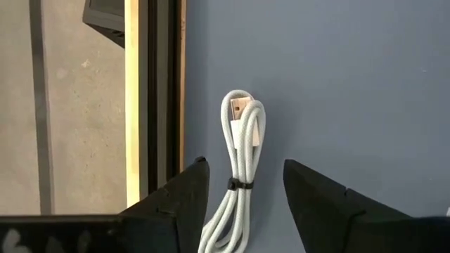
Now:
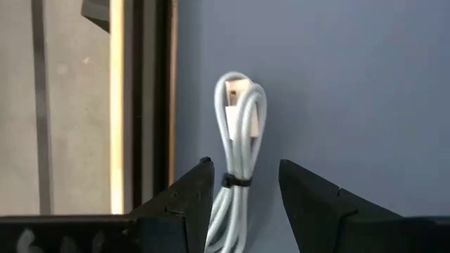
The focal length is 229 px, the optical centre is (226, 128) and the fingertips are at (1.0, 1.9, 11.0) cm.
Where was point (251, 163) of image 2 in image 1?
[253, 168]
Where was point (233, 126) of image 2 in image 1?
[237, 138]
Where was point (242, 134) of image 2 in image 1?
[245, 145]
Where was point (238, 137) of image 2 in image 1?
[242, 147]
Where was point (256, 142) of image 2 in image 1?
[257, 150]
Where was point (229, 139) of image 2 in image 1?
[234, 148]
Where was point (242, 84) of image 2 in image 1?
[245, 101]
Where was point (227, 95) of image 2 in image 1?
[232, 111]
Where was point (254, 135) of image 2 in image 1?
[255, 144]
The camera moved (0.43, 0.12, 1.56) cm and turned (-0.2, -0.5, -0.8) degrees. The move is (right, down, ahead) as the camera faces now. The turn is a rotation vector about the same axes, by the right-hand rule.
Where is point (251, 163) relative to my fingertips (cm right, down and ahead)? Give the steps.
In image 1: (253, 168)
Lens distortion: small
Without the rotation = (253, 168) rotated by (0.2, 0.5, 0.8) degrees = (254, 168)
Disparity in y = 168 − 163 = 5 px, too small to triangulate
Estimated depth ≈ 10.2 cm
Right of the camera = (x − centre x) × depth ÷ focal length = (251 − 226) × 10.2 ÷ 229 = 1.1 cm
Down from the camera = (y − centre y) × depth ÷ focal length = (163 − 128) × 10.2 ÷ 229 = 1.6 cm
From the fingertips = (right, down, depth) − fingertips = (1.1, 1.6, 10.2) − (1.0, 1.9, 11.0) = (0.1, -0.3, -0.8) cm
If I closed now, would that point be between the fingertips? yes
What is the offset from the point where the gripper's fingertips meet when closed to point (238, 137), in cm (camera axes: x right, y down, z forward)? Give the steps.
In image 1: (242, 147)
Lens distortion: small
Without the rotation = (242, 147) rotated by (0.2, 0.5, 0.8) degrees = (244, 146)
Disparity in y = 146 − 137 = 9 px, too small to triangulate
Estimated depth ≈ 9.9 cm
Right of the camera = (x − centre x) × depth ÷ focal length = (238 − 226) × 9.9 ÷ 229 = 0.5 cm
Down from the camera = (y − centre y) × depth ÷ focal length = (137 − 128) × 9.9 ÷ 229 = 0.4 cm
From the fingertips = (right, down, depth) − fingertips = (0.5, 0.4, 9.9) − (1.0, 1.9, 11.0) = (-0.5, -1.5, -1.1) cm
If I closed now, would that point be between the fingertips? no
